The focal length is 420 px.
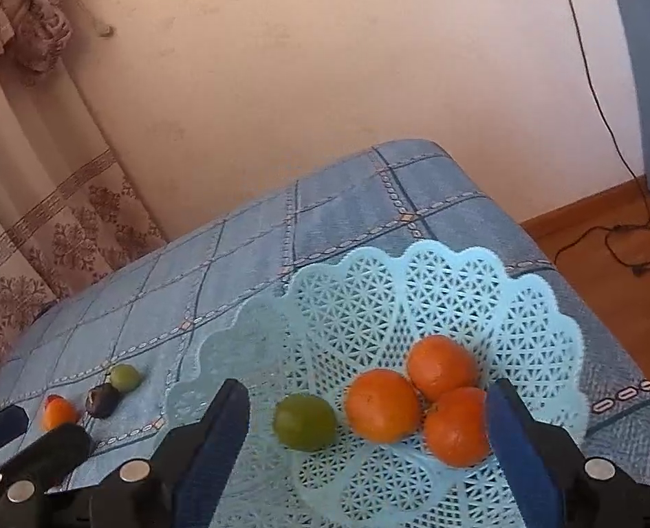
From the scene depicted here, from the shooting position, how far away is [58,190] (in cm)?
86.6

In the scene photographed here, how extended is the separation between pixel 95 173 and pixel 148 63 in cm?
37.0

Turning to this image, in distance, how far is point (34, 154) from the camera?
0.809m

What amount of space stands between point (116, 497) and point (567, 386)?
0.537ft

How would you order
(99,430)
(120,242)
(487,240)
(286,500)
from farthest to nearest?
(120,242), (99,430), (487,240), (286,500)

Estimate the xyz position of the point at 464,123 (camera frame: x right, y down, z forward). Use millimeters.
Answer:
(421, -436, 1198)

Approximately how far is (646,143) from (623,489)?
5.302ft

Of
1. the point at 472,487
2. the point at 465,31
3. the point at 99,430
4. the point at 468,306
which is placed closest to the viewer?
the point at 472,487

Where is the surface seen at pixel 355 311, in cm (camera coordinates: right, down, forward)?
(2.0, 3.1, 27.5)

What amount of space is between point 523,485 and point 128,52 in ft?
4.441

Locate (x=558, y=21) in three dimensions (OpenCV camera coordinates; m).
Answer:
(0.701, -0.765, 1.004)

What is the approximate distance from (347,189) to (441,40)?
2.772ft

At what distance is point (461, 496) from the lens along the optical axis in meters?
0.164

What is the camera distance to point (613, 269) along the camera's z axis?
1.106 metres

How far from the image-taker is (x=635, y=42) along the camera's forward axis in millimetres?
953

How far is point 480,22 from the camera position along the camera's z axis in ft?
3.381

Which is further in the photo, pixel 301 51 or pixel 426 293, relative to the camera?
pixel 301 51

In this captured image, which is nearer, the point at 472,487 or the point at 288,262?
the point at 472,487

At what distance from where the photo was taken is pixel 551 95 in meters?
1.134

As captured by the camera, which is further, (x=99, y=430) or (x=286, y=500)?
(x=99, y=430)

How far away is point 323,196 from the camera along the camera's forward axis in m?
0.521

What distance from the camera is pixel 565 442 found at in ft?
0.248

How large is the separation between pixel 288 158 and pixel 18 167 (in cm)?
77.8
